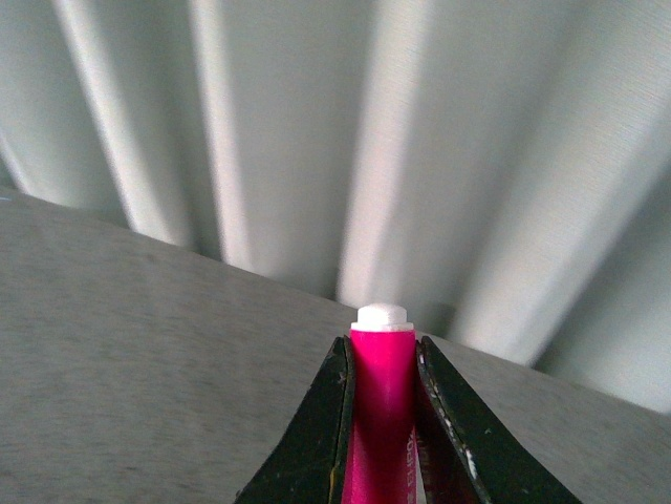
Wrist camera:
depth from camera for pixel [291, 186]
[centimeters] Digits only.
36.3

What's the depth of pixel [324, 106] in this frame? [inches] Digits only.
12.7

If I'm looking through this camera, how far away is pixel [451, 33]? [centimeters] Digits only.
22.9

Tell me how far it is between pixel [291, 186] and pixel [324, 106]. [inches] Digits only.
2.9

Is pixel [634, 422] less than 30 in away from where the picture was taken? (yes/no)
Yes.

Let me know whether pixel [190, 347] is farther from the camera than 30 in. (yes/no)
No.

